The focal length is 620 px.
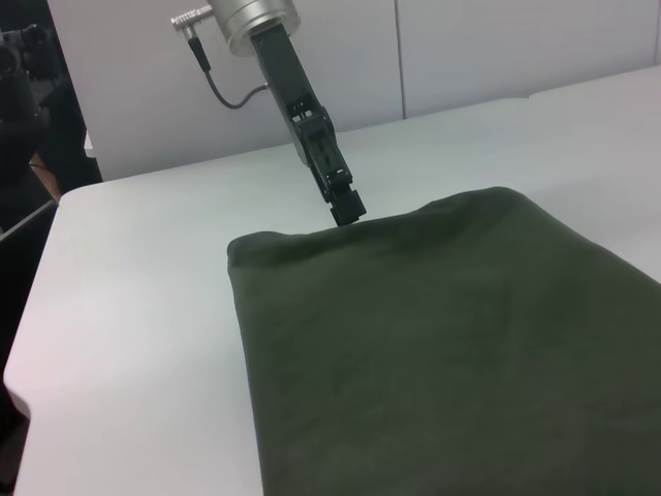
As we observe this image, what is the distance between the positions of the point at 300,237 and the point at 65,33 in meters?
0.441

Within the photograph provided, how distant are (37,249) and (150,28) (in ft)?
0.937

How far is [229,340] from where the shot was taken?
403mm

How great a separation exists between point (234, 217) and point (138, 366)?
0.753ft

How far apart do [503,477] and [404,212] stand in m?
0.316

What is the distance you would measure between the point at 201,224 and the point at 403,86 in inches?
15.01

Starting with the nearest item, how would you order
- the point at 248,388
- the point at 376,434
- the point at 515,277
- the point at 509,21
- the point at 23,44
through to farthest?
the point at 376,434 < the point at 248,388 < the point at 515,277 < the point at 509,21 < the point at 23,44

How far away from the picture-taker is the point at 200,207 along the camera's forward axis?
634 mm

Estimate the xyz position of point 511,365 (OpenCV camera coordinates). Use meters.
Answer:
(0.091, 0.060, 0.328)

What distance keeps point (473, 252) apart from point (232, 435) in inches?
8.28

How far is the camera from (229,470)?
302 millimetres

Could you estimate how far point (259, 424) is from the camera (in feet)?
1.023

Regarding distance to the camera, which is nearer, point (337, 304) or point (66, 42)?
point (337, 304)

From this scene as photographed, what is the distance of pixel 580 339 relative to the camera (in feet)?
1.116

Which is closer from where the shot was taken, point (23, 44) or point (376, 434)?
point (376, 434)

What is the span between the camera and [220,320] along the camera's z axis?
0.426 meters

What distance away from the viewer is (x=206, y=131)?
2.620 feet

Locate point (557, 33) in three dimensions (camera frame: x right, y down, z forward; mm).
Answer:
(300, -295, 859)

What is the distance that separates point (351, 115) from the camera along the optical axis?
83.3 centimetres

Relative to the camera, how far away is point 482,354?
33.8 cm

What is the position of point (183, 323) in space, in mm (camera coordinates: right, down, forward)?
(-105, 50, 430)

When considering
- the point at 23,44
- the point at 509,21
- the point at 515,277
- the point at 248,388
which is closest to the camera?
the point at 248,388

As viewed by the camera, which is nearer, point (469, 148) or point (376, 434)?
point (376, 434)
